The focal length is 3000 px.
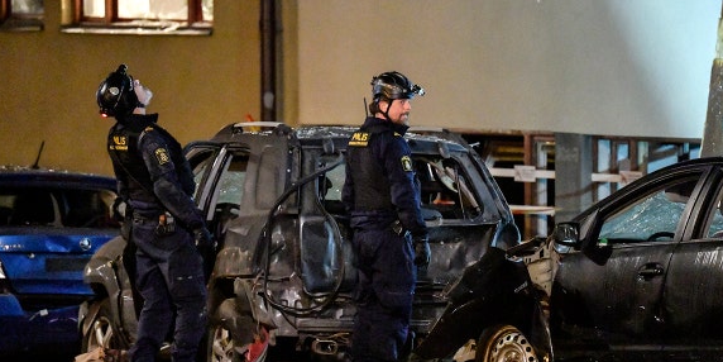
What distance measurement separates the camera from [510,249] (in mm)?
16765

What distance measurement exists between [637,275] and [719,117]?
8510 millimetres

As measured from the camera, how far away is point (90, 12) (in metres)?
35.0

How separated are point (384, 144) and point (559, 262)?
123cm

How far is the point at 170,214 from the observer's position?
56.4 ft

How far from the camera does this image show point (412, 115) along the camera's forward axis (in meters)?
30.2

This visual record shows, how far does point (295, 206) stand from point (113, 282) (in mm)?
2575

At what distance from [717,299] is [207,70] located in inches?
760

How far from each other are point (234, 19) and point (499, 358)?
1625cm

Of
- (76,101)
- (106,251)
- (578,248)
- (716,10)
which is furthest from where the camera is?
(76,101)

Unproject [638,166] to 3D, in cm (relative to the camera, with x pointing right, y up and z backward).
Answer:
(272, 14, -2939)

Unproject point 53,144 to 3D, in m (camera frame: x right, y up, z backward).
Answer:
(-3.59, 0.42, -34.97)

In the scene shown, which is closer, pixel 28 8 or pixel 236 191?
pixel 236 191

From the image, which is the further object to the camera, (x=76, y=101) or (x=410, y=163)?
(x=76, y=101)

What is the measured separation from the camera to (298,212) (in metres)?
16.8

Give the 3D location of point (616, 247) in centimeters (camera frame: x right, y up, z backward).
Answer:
(132, -34, -1552)

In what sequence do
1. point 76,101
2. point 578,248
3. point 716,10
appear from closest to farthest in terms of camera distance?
point 578,248 → point 716,10 → point 76,101

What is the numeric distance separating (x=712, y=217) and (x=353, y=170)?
281 centimetres

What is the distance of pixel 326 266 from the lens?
16890 mm

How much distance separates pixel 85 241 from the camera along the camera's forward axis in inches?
821

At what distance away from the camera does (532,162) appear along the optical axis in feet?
97.2

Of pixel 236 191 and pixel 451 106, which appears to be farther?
pixel 451 106

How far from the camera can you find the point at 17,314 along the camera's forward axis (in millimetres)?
20140
